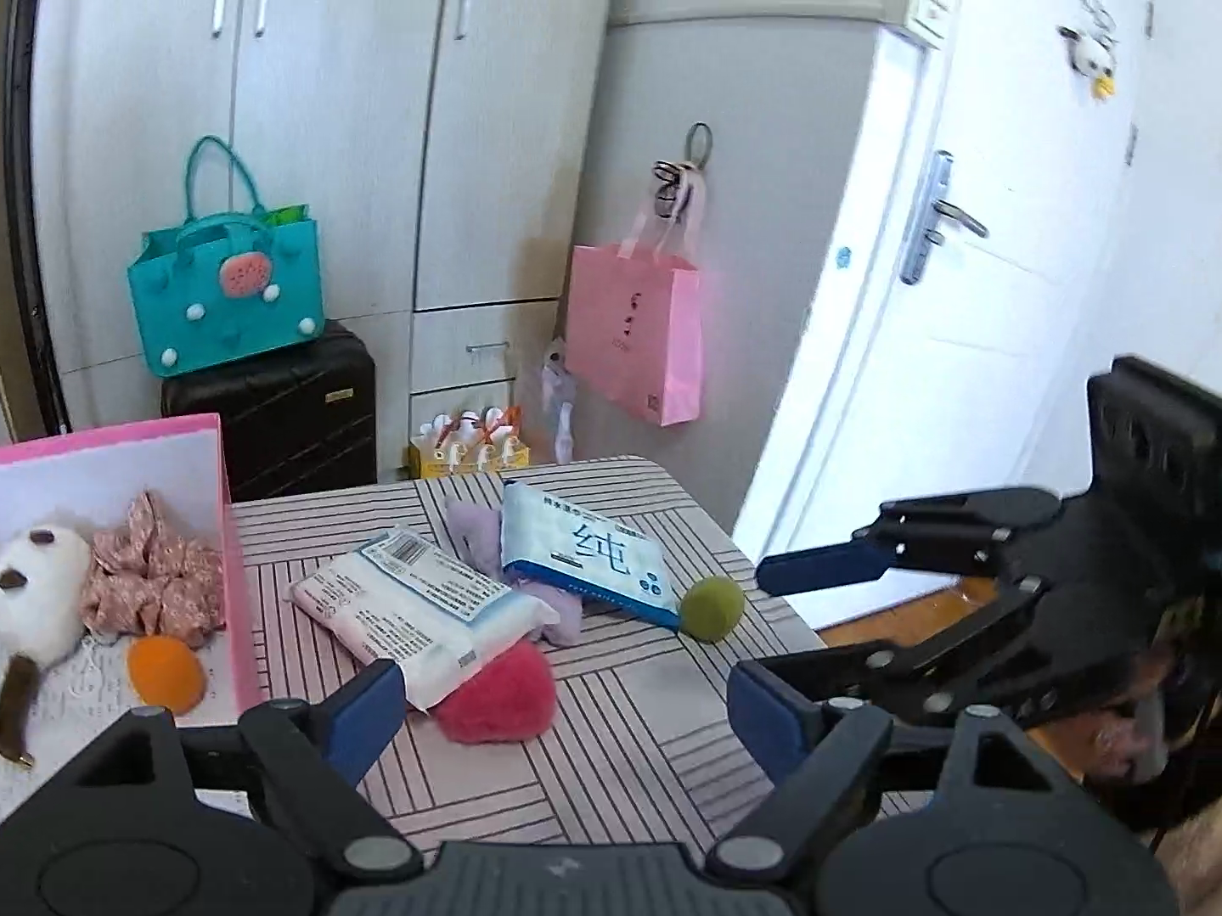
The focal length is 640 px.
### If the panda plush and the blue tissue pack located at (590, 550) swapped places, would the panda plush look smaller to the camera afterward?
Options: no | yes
yes

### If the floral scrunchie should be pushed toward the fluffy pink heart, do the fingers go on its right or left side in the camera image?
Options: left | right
left

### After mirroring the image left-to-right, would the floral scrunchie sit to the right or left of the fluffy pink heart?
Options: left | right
right

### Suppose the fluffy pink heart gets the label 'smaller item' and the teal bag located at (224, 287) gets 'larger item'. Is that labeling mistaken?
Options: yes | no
no

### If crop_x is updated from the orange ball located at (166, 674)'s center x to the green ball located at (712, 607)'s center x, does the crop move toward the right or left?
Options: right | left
right

